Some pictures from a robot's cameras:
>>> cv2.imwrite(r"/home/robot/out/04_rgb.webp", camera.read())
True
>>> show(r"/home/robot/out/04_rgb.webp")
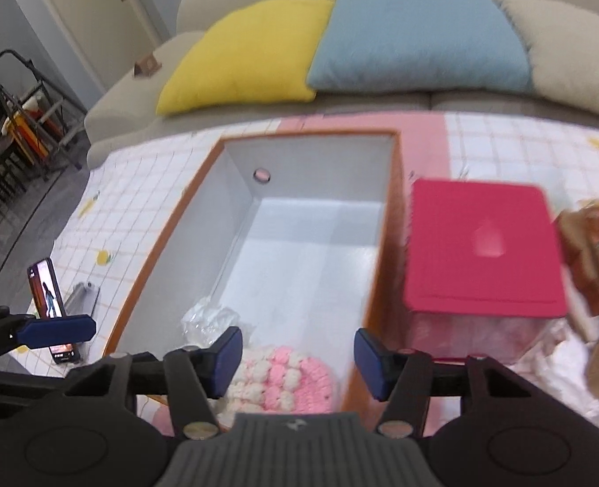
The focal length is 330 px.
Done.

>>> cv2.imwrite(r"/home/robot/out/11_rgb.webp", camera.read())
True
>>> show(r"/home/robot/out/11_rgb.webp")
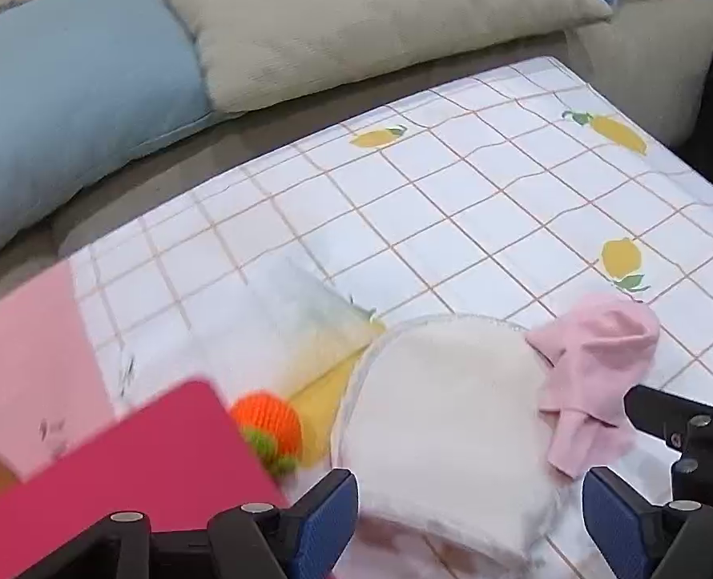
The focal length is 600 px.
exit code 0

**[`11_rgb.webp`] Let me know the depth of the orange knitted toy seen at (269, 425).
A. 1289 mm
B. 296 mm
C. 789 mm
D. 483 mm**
B

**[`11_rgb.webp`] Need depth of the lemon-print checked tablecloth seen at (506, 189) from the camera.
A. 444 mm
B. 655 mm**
A

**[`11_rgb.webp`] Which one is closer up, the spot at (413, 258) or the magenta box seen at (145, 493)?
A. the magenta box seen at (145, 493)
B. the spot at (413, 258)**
A

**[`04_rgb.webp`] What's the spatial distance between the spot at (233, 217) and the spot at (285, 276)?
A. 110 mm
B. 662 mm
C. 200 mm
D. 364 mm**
A

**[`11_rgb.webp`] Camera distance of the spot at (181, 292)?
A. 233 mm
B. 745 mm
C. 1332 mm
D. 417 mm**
D

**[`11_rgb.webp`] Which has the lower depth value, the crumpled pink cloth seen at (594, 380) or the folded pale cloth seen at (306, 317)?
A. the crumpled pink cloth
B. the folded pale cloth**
A

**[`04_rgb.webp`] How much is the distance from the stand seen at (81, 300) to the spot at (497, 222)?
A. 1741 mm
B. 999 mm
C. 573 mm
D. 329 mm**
C

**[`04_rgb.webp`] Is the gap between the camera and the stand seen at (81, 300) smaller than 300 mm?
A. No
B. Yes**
A

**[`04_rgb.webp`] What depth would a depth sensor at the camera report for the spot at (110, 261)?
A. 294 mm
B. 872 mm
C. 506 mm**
C

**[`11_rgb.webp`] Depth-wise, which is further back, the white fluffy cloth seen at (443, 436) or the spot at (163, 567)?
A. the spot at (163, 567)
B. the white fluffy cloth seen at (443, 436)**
B

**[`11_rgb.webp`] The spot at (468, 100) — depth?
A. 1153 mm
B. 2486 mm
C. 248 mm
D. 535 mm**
D

